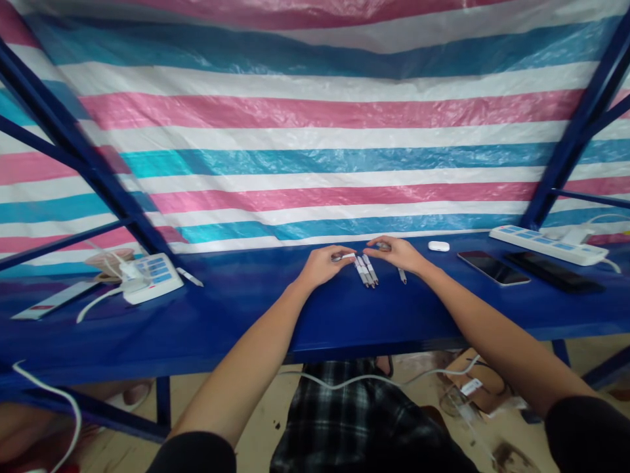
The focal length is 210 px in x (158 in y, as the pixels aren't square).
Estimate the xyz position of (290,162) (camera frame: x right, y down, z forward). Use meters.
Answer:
(-0.061, -0.255, 0.555)

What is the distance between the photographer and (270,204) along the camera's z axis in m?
0.603

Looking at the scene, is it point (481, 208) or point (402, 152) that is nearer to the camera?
point (402, 152)

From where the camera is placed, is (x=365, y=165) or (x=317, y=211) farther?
(x=317, y=211)

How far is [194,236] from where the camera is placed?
708 millimetres

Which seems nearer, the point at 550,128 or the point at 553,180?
the point at 550,128

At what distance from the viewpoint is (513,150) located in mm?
477

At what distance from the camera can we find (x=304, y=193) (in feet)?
1.987

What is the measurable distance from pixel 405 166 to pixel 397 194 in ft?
0.337

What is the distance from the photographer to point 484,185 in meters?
0.555

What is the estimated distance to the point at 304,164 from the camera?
55.2 cm

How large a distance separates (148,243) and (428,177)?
2.811 ft

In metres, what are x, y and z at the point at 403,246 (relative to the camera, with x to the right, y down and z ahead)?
(0.180, 0.027, 0.395)

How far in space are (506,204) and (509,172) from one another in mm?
133

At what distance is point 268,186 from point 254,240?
23.4cm

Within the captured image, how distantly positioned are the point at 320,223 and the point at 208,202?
12.85 inches

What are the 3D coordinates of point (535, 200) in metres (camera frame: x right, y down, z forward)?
(0.657, -0.142, 0.529)

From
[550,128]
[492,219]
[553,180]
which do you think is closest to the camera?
[550,128]

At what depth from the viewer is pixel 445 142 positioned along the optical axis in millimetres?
514

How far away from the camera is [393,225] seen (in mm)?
654

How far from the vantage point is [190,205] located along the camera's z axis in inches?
25.63

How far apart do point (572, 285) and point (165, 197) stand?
1230mm

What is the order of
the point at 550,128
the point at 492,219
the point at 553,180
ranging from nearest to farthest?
the point at 550,128
the point at 553,180
the point at 492,219
